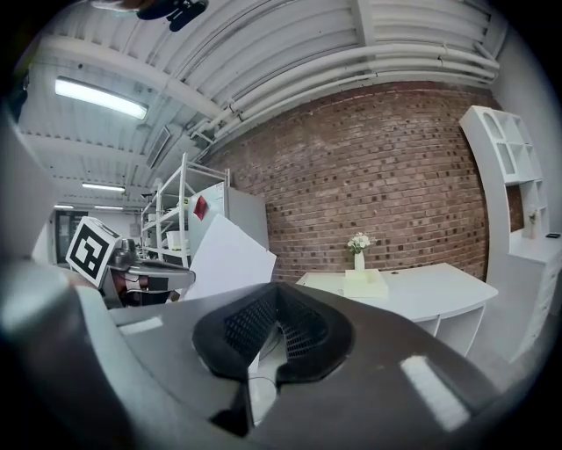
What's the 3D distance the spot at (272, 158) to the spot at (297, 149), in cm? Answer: 28.8
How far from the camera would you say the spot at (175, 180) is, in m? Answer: 1.273
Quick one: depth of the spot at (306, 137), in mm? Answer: 1187
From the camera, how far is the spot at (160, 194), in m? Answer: 1.506
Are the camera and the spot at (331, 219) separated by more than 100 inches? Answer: No
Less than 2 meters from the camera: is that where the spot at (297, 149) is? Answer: Yes
